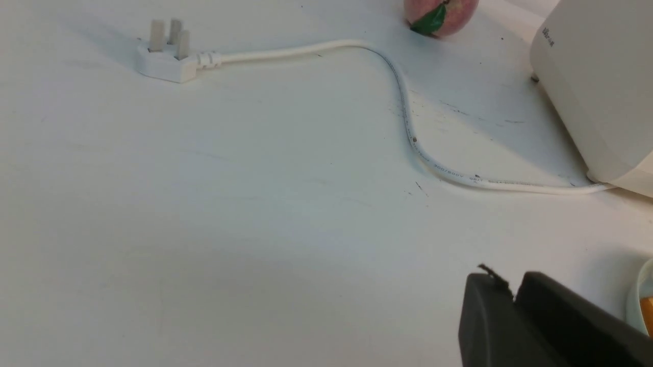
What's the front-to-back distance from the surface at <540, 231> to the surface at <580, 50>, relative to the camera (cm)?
The depth of the surface at <580, 50> exceeds that of the surface at <540, 231> by 8.0 cm.
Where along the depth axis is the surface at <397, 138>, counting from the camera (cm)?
In this image, the depth of the surface at <397, 138> is roughly 34.4 cm.
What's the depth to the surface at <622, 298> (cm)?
The surface at <622, 298> is at a depth of 31.7 cm.
